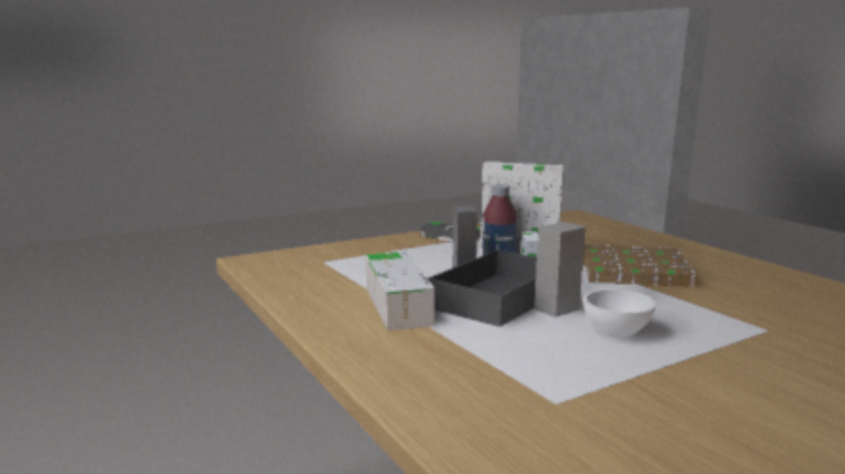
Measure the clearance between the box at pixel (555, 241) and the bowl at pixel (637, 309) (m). 0.037 metres
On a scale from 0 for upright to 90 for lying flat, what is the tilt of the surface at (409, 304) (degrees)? 0°
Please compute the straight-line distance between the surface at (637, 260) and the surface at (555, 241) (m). 0.270 metres
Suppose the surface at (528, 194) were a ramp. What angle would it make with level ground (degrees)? 90°
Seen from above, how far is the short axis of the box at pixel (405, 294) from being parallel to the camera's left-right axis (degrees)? 13°
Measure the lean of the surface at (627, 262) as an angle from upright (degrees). 89°
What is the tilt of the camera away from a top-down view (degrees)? 76°
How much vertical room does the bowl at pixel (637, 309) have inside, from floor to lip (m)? 0.037 metres
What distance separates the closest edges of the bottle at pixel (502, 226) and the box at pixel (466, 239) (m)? 0.029 metres
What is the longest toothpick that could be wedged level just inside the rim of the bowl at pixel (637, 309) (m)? 0.081 metres
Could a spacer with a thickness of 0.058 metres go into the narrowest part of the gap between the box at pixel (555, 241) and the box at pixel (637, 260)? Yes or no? yes
